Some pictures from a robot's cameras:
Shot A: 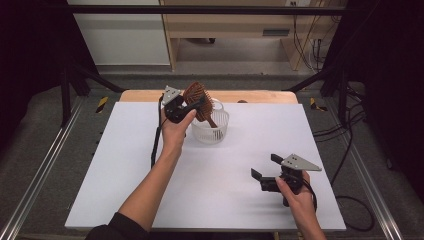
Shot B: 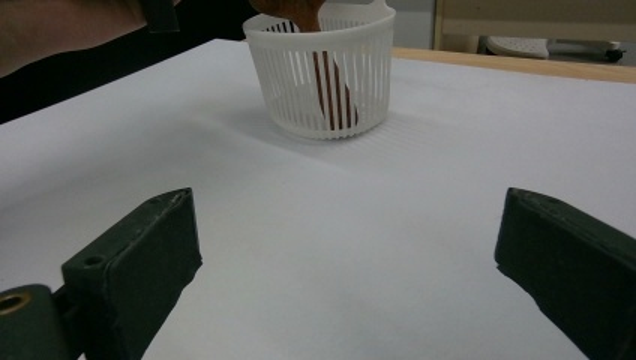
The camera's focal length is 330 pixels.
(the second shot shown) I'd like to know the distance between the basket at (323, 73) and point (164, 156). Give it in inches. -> About 7.0 inches.
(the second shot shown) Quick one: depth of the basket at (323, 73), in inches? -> About 10.0 inches.
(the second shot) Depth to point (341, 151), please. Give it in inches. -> About 11.0 inches.
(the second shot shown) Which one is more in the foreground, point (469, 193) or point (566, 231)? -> Point (566, 231).
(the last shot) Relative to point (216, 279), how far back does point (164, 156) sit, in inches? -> About 4.9 inches.
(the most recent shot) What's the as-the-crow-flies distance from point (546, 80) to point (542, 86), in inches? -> About 0.6 inches.
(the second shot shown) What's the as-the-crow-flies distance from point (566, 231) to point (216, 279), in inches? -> About 6.9 inches.
